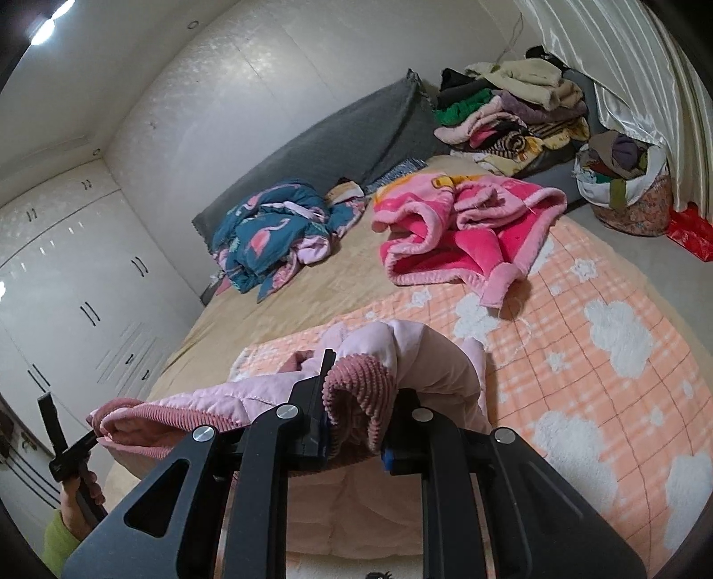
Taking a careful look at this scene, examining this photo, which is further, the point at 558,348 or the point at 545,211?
the point at 545,211

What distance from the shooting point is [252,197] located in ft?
4.790

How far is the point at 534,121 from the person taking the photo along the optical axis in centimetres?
98.4

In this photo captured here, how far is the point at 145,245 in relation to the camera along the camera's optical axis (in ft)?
7.359

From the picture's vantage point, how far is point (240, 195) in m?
1.938

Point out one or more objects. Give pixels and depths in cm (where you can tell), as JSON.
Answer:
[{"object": "checked blanket", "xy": [602, 356]}, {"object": "hot-pink blanket", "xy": [455, 232], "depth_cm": 58.5}]

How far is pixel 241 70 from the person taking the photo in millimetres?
1520

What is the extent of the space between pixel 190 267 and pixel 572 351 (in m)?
3.079

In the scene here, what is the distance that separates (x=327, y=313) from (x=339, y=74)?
1.853 meters

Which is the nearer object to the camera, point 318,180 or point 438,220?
point 438,220

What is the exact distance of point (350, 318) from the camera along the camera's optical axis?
26.32 inches

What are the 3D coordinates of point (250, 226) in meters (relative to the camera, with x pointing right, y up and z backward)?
(-0.525, 0.326, -1.263)

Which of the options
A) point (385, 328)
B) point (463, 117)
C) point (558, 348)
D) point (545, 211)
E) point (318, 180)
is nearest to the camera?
point (385, 328)

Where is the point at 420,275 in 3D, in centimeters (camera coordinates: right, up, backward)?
(15.2, 3.9, -62.7)

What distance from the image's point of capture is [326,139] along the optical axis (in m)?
1.703

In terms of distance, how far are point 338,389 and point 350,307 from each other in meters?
0.635

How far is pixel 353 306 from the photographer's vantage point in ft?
2.321

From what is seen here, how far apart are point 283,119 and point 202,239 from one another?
1388 millimetres
